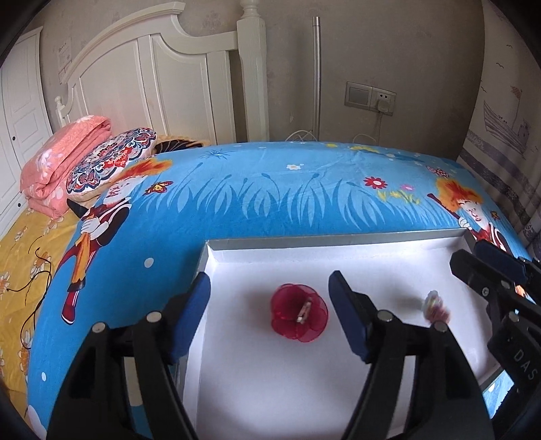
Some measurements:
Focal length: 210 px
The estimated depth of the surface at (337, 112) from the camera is 0.620 metres.
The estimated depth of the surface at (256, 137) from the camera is 0.695 metres.
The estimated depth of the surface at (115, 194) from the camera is 0.281 metres.
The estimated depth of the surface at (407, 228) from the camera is 0.216 metres.
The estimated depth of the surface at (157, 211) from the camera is 0.252 metres.
